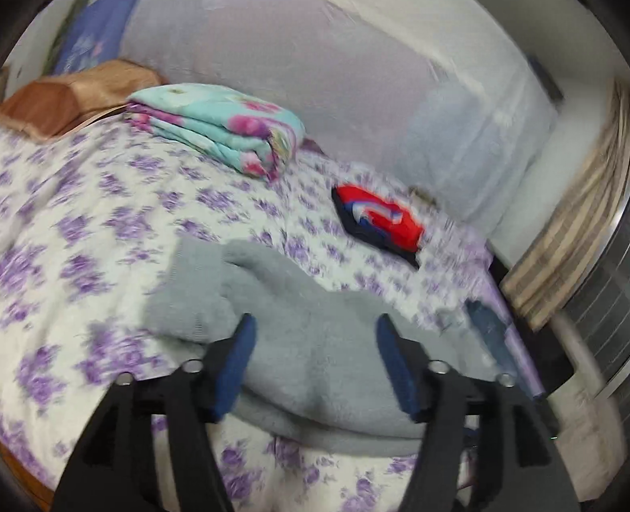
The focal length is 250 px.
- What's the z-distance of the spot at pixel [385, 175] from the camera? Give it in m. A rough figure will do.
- 0.86 metres
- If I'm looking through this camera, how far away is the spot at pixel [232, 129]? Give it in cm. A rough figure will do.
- 45 centimetres
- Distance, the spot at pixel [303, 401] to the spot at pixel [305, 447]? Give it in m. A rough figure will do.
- 0.06 metres
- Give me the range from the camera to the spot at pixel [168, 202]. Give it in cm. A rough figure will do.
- 29 centimetres
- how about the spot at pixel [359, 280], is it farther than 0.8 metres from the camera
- no
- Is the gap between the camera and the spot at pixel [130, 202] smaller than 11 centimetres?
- no
